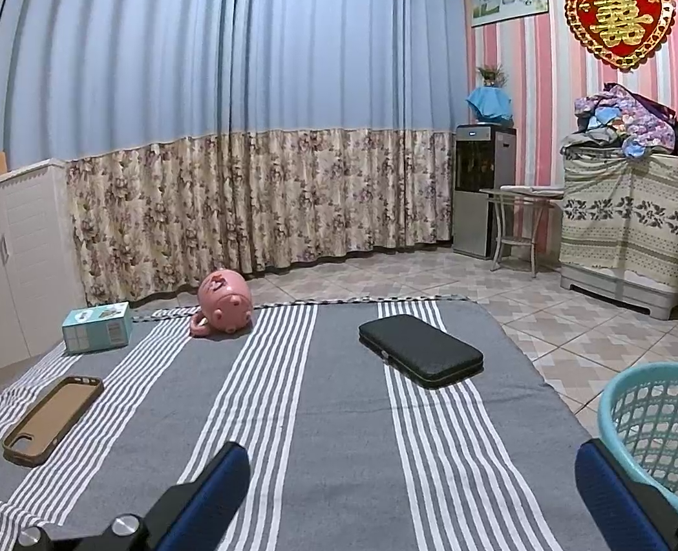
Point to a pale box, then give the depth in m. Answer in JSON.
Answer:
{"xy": [97, 326], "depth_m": 0.503}

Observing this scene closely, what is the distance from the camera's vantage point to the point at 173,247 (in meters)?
2.32

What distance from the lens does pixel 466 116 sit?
2.96 metres

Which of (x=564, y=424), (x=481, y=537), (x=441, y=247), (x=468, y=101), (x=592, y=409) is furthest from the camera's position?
(x=441, y=247)

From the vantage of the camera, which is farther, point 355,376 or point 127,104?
point 127,104

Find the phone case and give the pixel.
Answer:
(54, 419)

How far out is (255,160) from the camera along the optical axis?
243.5 centimetres

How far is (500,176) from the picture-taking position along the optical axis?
8.819 feet

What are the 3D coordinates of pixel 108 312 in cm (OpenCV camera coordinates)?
(-35.3, 4.3, 53.2)

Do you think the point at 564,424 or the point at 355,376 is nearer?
the point at 564,424

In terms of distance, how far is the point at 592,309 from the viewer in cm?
173.8

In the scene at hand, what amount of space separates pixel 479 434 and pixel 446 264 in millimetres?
2480

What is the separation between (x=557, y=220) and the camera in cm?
234.9

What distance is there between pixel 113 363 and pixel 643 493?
1.832 ft

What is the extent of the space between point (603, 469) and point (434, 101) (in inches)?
126.09

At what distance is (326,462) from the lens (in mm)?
277

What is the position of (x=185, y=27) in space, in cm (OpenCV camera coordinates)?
(-101.5, -154.6, 199.7)

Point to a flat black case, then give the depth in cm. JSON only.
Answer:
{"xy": [421, 351], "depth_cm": 41.2}

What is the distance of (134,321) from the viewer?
23.97 inches

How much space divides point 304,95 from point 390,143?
2.448 ft
